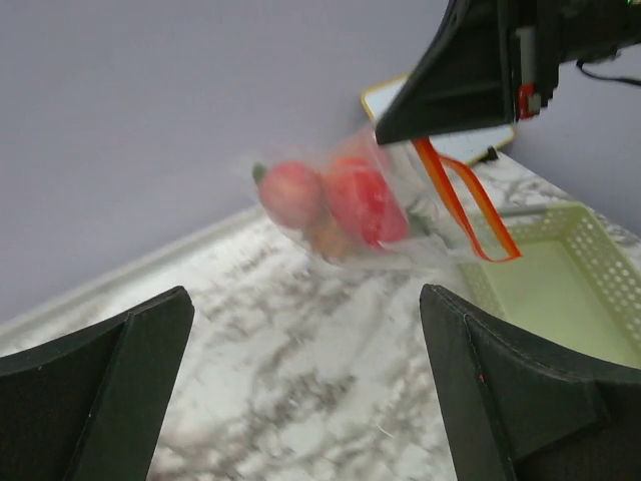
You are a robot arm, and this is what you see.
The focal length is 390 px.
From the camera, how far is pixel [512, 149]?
86.2cm
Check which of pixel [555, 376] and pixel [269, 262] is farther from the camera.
pixel [269, 262]
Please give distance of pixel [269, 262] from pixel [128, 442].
55.6cm
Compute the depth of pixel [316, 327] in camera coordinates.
57.6cm
